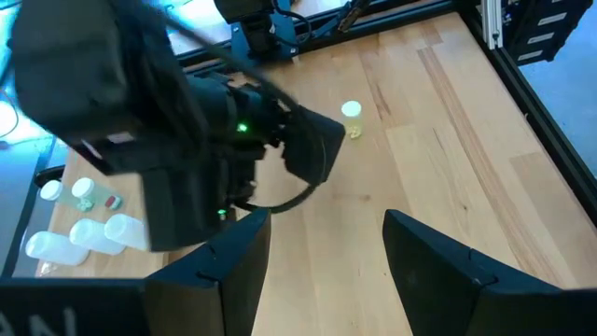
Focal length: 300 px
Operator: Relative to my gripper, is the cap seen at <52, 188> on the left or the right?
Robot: left
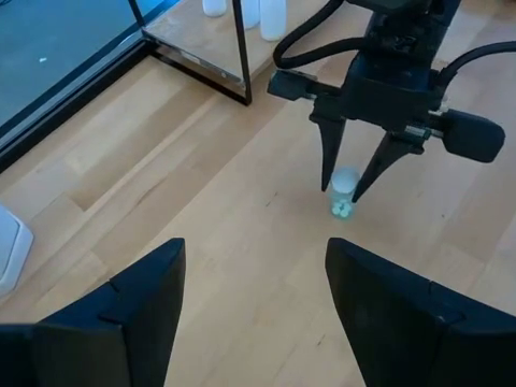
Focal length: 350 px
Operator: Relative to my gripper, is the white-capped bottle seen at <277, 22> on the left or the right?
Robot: right
